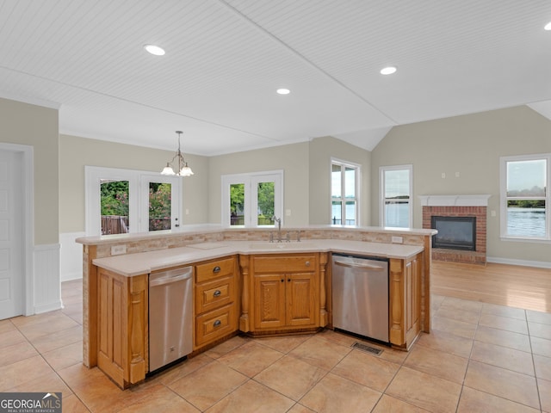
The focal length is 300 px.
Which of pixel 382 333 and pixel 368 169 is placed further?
pixel 368 169

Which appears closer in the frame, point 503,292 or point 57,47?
point 57,47

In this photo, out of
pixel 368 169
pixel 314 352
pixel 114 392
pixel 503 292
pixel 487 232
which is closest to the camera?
pixel 114 392

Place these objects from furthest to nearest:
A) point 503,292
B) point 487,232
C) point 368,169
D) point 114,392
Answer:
point 368,169, point 487,232, point 503,292, point 114,392

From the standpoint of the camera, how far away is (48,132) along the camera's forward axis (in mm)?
3740

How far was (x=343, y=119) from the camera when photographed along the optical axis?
4469 mm

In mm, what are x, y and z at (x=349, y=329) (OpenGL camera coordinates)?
(756, -1254, -2994)

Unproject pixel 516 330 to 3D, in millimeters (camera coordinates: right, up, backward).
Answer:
(2561, -1324, -3141)

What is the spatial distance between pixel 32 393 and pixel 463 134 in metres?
8.47

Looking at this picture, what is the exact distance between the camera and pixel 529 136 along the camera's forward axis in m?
6.20

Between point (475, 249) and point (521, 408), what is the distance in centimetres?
564

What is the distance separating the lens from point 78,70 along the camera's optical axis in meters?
2.80

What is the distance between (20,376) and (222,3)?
3.17 metres

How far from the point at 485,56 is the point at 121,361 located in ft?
12.5

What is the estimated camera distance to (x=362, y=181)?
782 cm

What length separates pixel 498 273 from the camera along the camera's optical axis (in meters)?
5.69

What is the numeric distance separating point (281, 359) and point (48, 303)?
10.4 feet

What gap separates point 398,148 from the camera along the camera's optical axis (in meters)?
7.97

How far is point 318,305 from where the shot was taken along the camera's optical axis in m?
3.07

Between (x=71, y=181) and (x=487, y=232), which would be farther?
(x=487, y=232)

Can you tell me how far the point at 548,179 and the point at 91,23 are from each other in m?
8.02

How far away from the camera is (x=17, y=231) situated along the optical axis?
3602 mm

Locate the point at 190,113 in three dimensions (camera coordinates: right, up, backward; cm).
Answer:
(-118, 130, -412)
